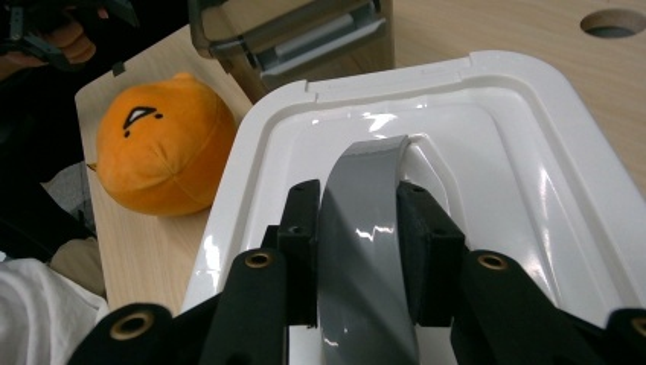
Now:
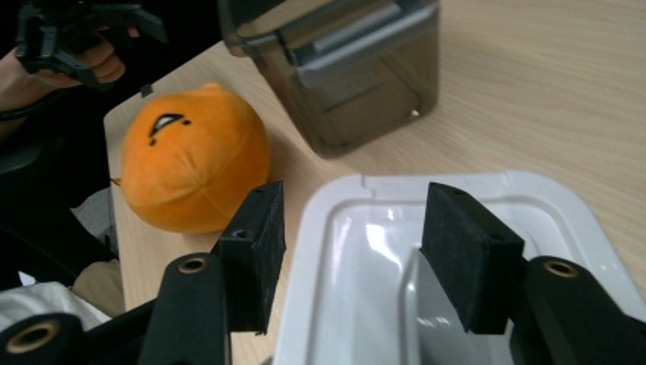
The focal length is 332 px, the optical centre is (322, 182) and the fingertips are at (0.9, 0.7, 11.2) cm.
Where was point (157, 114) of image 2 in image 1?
[130, 106]
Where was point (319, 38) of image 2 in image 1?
[280, 44]
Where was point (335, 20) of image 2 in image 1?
[295, 29]
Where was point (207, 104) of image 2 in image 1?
[178, 97]
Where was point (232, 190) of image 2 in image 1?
[201, 178]
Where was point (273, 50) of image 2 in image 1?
[238, 54]
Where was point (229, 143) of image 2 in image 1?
[198, 136]
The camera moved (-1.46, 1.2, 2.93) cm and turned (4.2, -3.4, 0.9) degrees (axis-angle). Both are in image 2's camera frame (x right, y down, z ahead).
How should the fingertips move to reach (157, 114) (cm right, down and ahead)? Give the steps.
In image 1: (130, 106)
Lens distortion: small
With the camera's turn undone = (130, 106) rotated by (-4.2, 3.4, -0.9) degrees = (157, 136)
Shift in y = 136 - 114 = 22 px
Pixels from centre = 136 - 182 = -46 px
Depth = (focal length · move down - pixels from centre · move ahead) / shift = (332 · 1.2 - (-46) · 2.93) / 22 = (398.4 - (-134.78)) / 22 = 533.18 / 22 = 24.2 cm
Right of the camera ≈ -12.2 cm
Down from the camera ≈ -5.0 cm
From the fingertips = (right, down, depth) - fingertips = (-12.2, -5.0, 24.2) - (0.9, 0.7, 11.2) = (-13.1, -5.7, 13.0) cm
Would the fingertips close on that exact spot? no
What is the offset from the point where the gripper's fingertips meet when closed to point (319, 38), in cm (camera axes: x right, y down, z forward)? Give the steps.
In image 1: (280, 44)
Lens distortion: small
With the camera's turn undone = (280, 44) rotated by (-4.2, 3.4, -0.9) degrees = (299, 73)
Shift in y = 73 - 38 = 35 px
Pixels from centre = 73 - 182 = -109 px
Depth = (focal length · move down - pixels from centre · move ahead) / shift = (332 · 1.2 - (-109) · 2.93) / 35 = (398.4 - (-319.37)) / 35 = 717.77 / 35 = 20.5 cm
Right of the camera = (x - centre x) · depth / focal length = (319 - 322) · 20.5 / 332 = -0.2 cm
Down from the camera = (y - centre y) · depth / focal length = (38 - 182) · 20.5 / 332 = -8.9 cm
From the fingertips = (right, down, depth) - fingertips = (-0.2, -8.9, 20.5) - (0.9, 0.7, 11.2) = (-1.1, -9.6, 9.3) cm
Would the fingertips close on that exact spot? no
